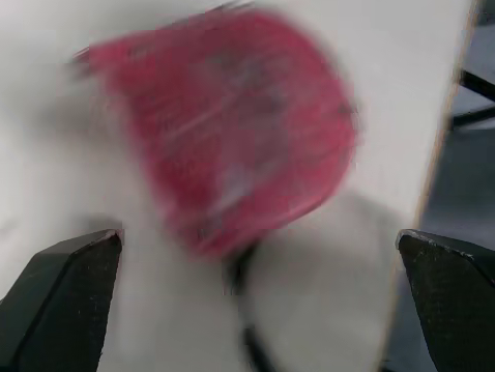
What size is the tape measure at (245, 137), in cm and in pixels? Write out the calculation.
Real span ≈ 5.5 cm
Opposite edges: (182, 21), (292, 221)
Span in pixels = √((292 − 182)² + (221 − 21)²) = 228 px
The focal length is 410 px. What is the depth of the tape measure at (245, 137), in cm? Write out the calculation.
Distance = focal length × real span ÷ span in pixels = 410 × 5.5 ÷ 228 = 9.9 cm
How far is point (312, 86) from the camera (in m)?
0.100
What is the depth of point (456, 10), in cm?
14.0
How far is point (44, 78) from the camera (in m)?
0.108
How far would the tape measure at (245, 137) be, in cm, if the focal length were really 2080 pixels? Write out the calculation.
Distance = focal length × real span ÷ span in pixels = 2080 × 5.5 ÷ 228 = 50.2 cm
